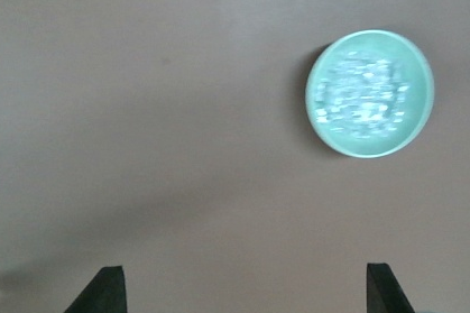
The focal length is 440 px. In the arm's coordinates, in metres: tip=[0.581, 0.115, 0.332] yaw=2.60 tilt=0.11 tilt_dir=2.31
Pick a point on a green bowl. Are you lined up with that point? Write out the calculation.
Green bowl: at (378, 44)
Where the gripper would land: (232, 126)
Gap right in the picture ≈ 0.160 m
Gap up in the picture ≈ 0.091 m
Picture right, in the arm's axes = (cos(yaw), sin(yaw)) = (cos(2.60), sin(2.60)) = (-0.857, 0.516)
Picture up, in the arm's axes = (-sin(yaw), cos(yaw)) = (-0.516, -0.857)
Move = gap right * picture right + gap up * picture up = 0.160 * (-0.857, 0.516) + 0.091 * (-0.516, -0.857) = (-0.184, 0.005) m
Target = tip + move = (0.581, 0.115) + (-0.184, 0.005) = (0.397, 0.120) m
Distance to move = sqrt((-0.184)^2 + 0.005^2) = 0.184 m
Lined up (within 0.02 m)? 0.184 >= 0.02, so no
